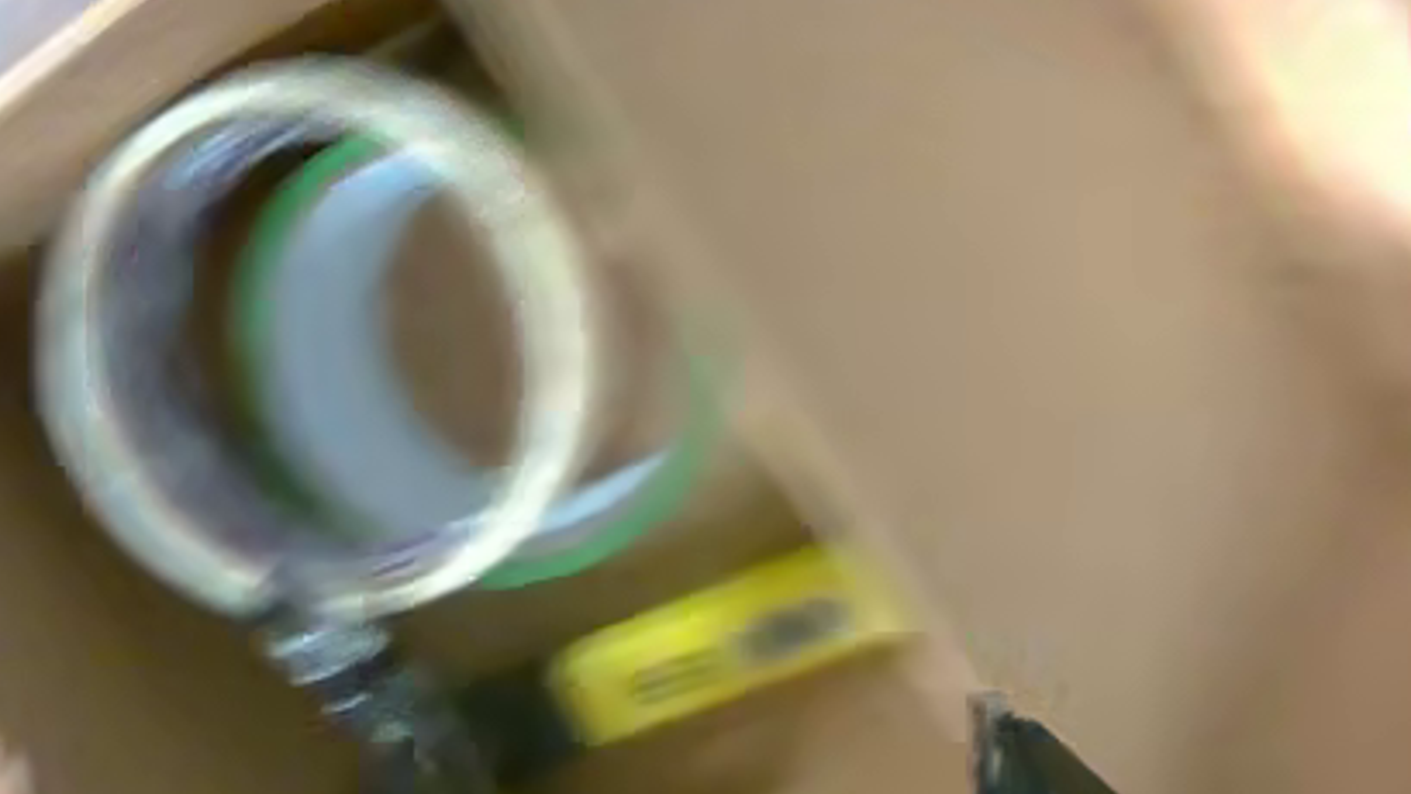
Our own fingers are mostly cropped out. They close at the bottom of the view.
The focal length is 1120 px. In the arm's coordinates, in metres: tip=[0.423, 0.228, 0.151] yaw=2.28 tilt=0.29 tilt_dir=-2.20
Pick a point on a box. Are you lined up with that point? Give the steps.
Box: at (1026, 91)
Going straight down, the gripper lands at: (786, 418)
Error right in the image ≈ 0.042 m
Error up in the image ≈ 0.068 m
Image right, in the arm's axes = (cos(yaw), sin(yaw)) = (cos(2.28), sin(2.28)) = (-0.651, 0.759)
Image up, in the arm's axes = (-sin(yaw), cos(yaw)) = (-0.759, -0.651)
Move = error right × image right + error up × image up = 0.042 × (-0.651, 0.759) + 0.068 × (-0.759, -0.651) = (-0.079, -0.012) m
Goal = tip + move = (0.423, 0.228) + (-0.079, -0.012) = (0.344, 0.216) m
Length of the move = √((-0.079)² + (-0.012)²) = 0.080 m
Lined up (within 0.02 m)? 0.080 ≥ 0.02, so no
